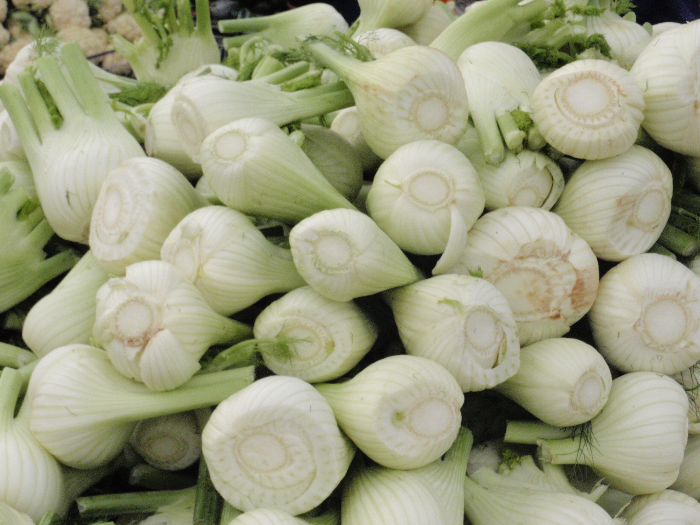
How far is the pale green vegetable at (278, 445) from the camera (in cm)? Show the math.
Endpoints: (202, 445), (354, 446)
Real span ≈ 11.8 cm
Apparent span = √((354 − 202)² + (446 − 445)²) = 152 px
Focal length ≈ 1410 px
Depth = focal length × real span ÷ apparent span = 1410 × 11.8 ÷ 152 = 109.5 cm
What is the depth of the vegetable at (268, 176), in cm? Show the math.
Endpoints: (202, 143), (354, 208)
Real span ≈ 14.1 cm
Apparent span = √((354 − 202)² + (208 − 143)²) = 165 px
Depth = focal length × real span ÷ apparent span = 1410 × 14.1 ÷ 165 = 120.5 cm
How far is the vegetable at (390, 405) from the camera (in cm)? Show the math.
Endpoints: (315, 388), (460, 388)
Real span ≈ 10.9 cm
Apparent span = 460 − 315 = 145 px
Depth = focal length × real span ÷ apparent span = 1410 × 10.9 ÷ 145 = 106.0 cm
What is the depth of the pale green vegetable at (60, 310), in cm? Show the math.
Endpoints: (107, 272), (31, 349)
Real span ≈ 8.6 cm
Apparent span = √((107 − 31)² + (349 − 272)²) = 108 px
Depth = focal length × real span ÷ apparent span = 1410 × 8.6 ÷ 108 = 112.3 cm
